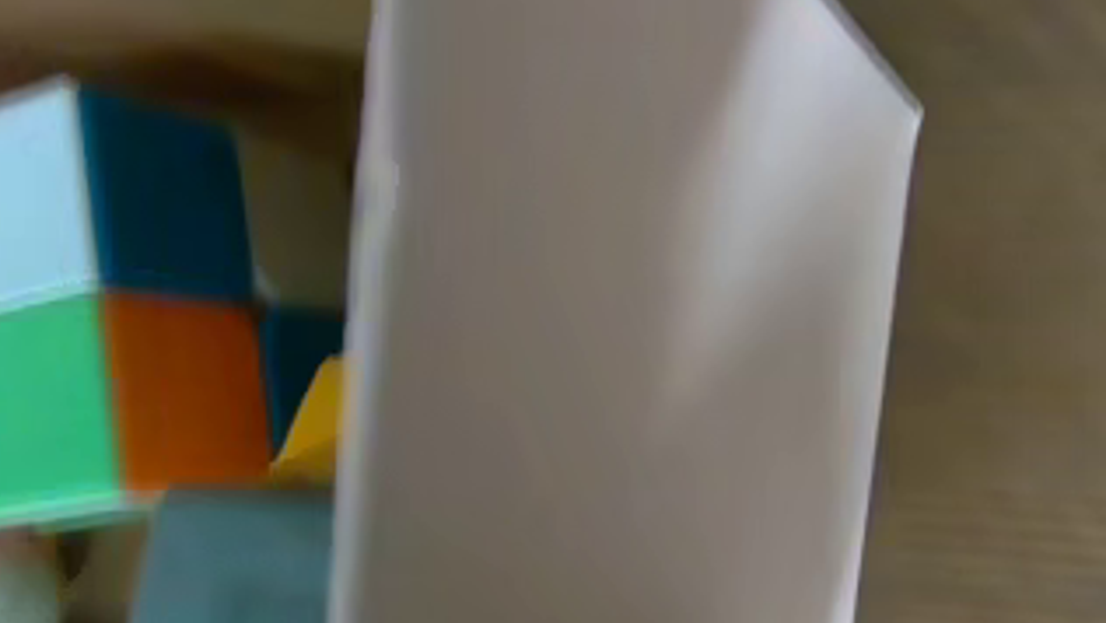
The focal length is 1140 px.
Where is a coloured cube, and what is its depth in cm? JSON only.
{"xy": [110, 379], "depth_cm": 13.5}
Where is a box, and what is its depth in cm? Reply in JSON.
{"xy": [638, 162], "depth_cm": 8.5}
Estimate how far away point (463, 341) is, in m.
0.069
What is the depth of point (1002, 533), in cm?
14.8
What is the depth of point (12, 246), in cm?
13.9
